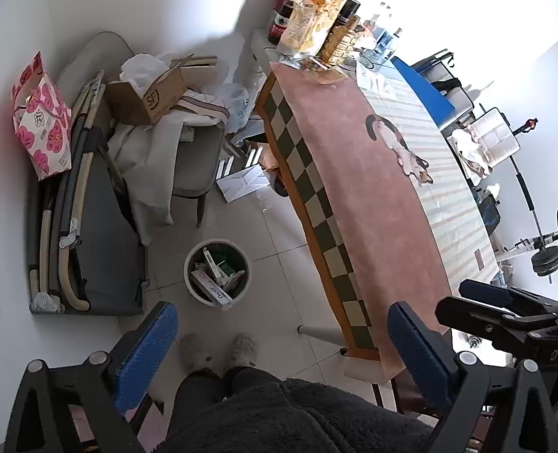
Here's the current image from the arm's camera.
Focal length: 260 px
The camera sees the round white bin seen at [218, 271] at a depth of 901 mm.
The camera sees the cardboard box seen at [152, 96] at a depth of 605 mm.
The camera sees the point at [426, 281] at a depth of 608 mm.
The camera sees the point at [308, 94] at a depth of 685 mm.
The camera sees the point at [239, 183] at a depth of 1313 mm.
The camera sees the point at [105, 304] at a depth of 566 mm.
